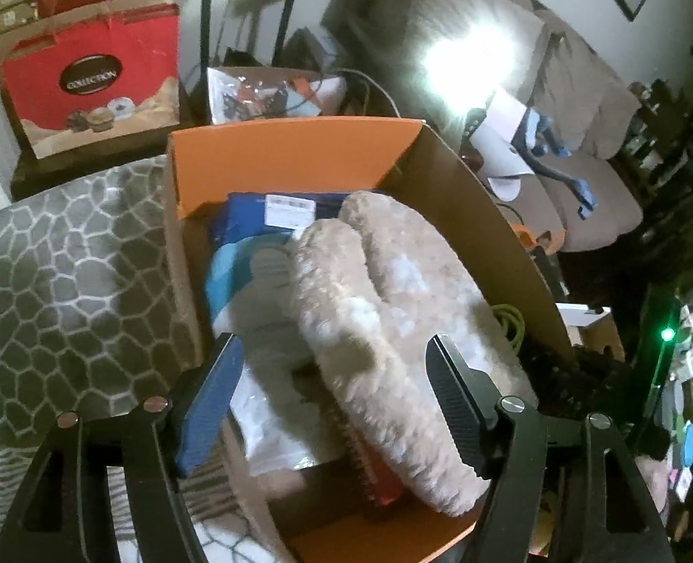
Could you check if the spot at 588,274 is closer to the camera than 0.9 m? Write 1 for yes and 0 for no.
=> 0
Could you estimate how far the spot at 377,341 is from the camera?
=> It's 15.0 cm away.
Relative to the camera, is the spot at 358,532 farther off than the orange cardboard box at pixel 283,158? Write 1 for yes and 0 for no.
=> 0
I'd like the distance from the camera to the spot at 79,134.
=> I'd estimate 41.2 cm.
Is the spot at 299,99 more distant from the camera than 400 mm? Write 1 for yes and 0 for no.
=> 1
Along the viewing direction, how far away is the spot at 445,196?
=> Roughly 30.1 cm.
